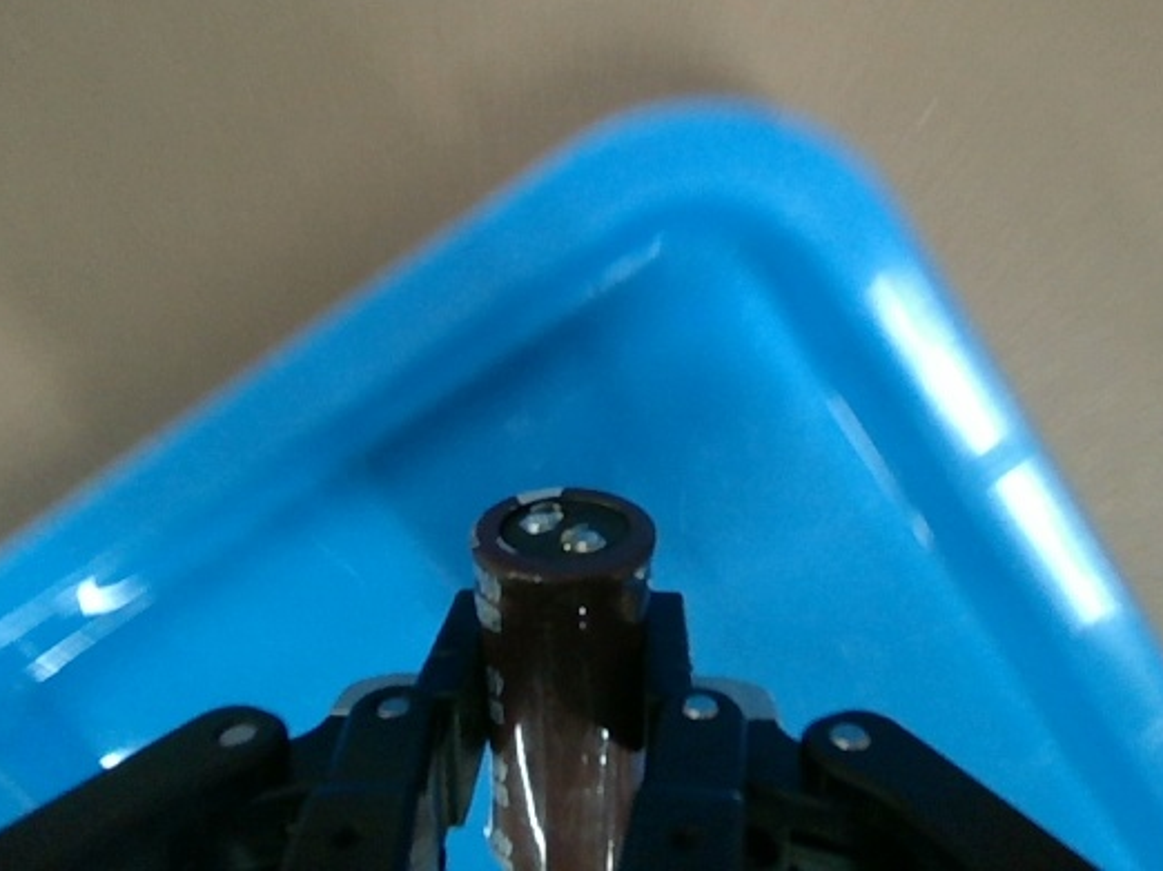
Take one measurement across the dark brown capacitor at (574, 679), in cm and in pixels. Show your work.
Real span ~ 2.4 cm
Edges: (489, 679), (642, 679)
Span in pixels = 642 - 489 = 153 px
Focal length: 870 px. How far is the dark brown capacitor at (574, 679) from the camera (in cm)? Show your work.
Depth = focal length * real span / span in pixels = 870 * 2.4 / 153 = 13.6 cm
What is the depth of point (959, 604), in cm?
17.9
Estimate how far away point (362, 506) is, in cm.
18.0
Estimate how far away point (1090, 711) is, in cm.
16.1
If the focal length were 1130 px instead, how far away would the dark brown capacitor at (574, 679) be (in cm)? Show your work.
Depth = focal length * real span / span in pixels = 1130 * 2.4 / 153 = 17.7 cm
